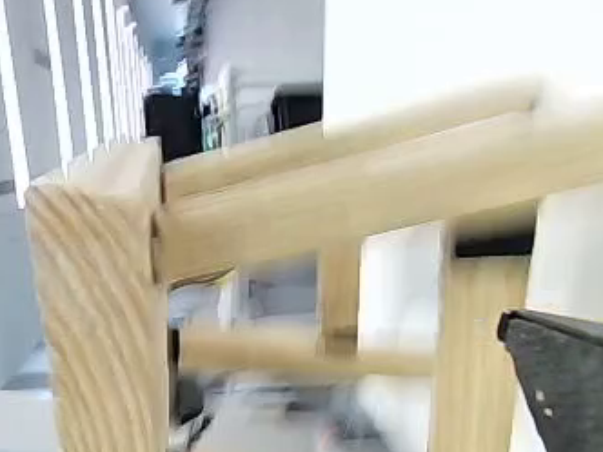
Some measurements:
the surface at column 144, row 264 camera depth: 4.6 in.
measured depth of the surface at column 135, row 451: 5.0 in.
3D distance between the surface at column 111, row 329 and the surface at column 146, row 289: 0.5 in.
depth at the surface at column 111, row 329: 4.8 in.
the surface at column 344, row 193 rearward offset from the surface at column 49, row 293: 1.0 in.
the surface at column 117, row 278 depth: 4.6 in.
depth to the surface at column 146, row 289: 4.8 in.
